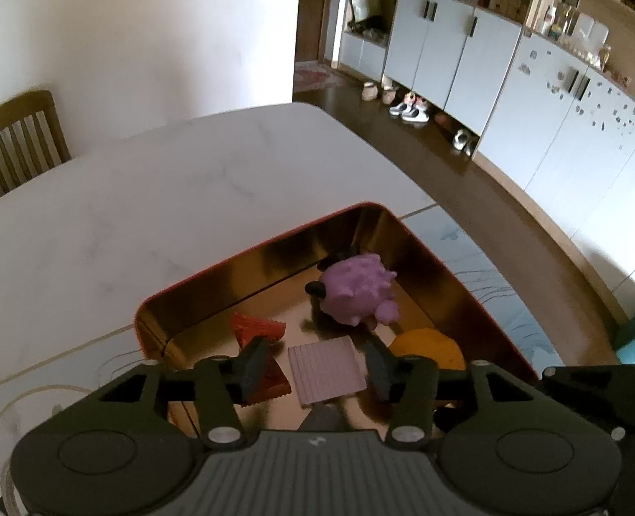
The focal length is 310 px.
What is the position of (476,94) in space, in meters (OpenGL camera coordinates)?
(0.964, 1.003, -1.533)

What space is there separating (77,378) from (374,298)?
0.743ft

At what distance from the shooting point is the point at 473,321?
0.182 metres

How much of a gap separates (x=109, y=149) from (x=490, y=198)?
5.886ft

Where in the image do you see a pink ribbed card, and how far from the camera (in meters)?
(326, 372), 0.189 meters

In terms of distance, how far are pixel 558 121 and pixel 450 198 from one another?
78.6cm

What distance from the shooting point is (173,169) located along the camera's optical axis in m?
0.318

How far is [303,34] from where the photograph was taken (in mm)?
2305

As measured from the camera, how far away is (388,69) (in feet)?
6.784

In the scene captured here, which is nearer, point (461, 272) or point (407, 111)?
point (461, 272)

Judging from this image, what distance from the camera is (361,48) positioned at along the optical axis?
220.3cm

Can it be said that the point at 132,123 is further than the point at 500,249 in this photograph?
No

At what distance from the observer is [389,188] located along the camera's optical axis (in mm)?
330

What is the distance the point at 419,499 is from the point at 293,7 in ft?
3.980

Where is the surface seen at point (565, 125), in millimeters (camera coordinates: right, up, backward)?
(1281, 700, -1132)

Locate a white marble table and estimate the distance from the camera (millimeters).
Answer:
[152, 190], 295 millimeters

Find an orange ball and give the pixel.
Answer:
(427, 348)

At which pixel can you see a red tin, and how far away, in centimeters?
(252, 257), 18.9 centimeters

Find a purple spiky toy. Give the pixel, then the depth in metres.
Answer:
(356, 292), 0.185 metres

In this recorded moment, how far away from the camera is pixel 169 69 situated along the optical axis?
79.8 centimetres

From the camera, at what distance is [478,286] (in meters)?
0.261
